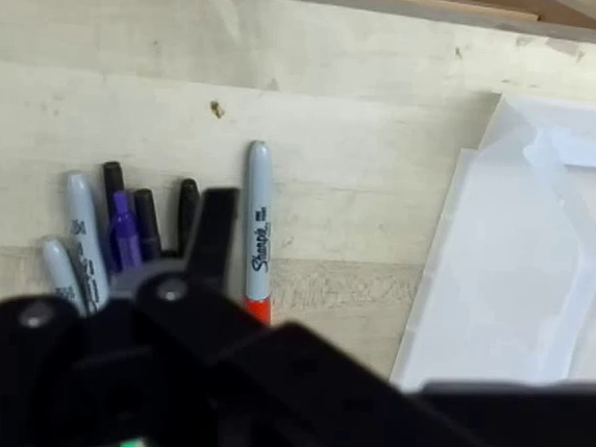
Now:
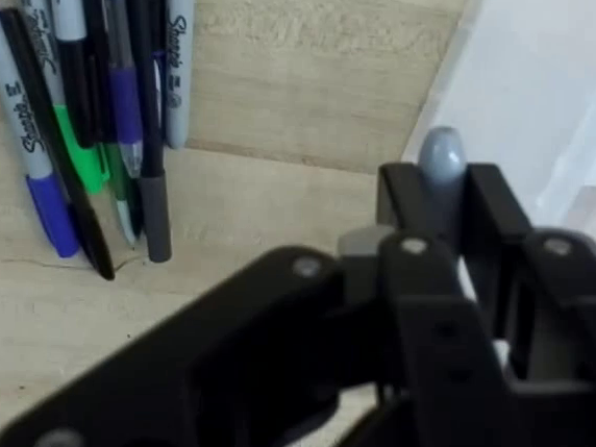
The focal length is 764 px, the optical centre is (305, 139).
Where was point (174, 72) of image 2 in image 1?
hidden
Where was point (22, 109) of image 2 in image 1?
hidden
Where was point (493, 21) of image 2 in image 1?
[451, 267]
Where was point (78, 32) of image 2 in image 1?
hidden
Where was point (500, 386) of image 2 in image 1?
on the gripper
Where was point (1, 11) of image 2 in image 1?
hidden
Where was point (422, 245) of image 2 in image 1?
on the gripper
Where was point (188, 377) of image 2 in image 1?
on the gripper
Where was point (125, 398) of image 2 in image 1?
on the gripper
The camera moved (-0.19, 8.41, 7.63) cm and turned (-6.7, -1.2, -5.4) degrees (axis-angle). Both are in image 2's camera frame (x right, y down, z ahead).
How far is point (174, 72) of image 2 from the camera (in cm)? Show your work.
Same point in image 1: hidden, so can't triangulate
Estimated depth ≈ 33.1 cm
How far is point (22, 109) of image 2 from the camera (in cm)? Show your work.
Same point in image 1: hidden, so can't triangulate
Estimated depth ≈ 33.0 cm
